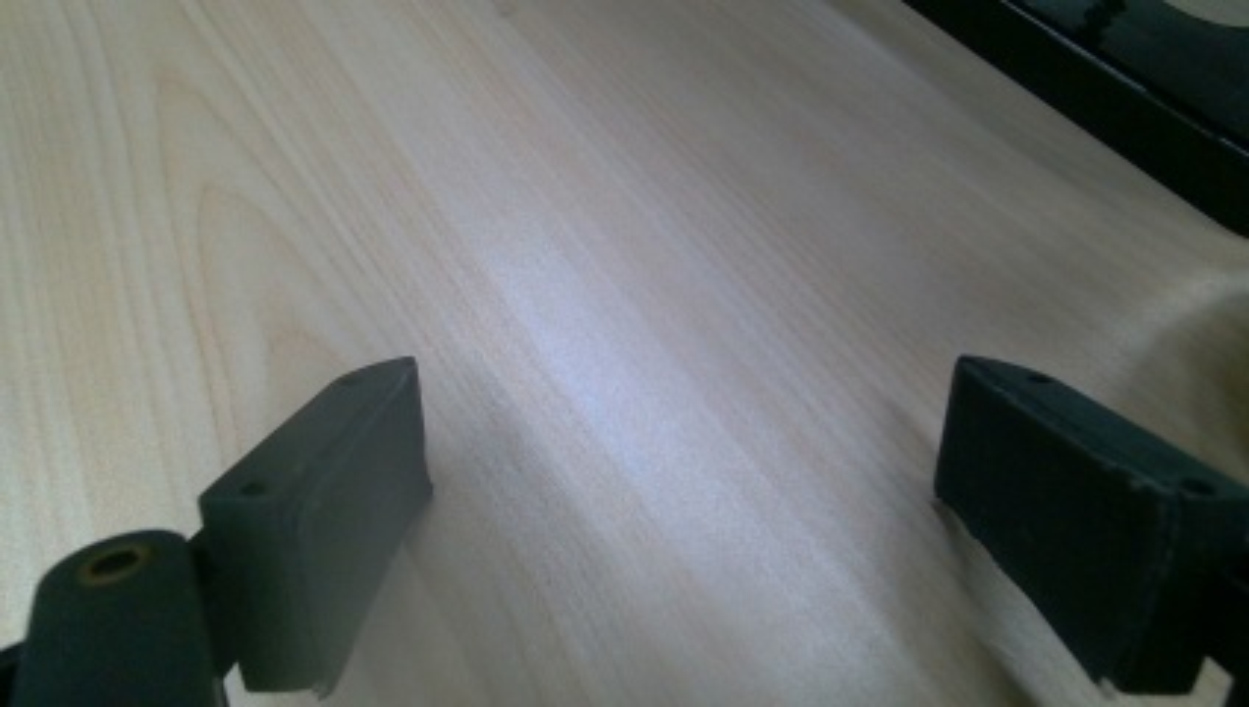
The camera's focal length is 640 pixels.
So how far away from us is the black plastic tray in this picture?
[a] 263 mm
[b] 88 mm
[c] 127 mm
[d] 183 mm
[c] 127 mm
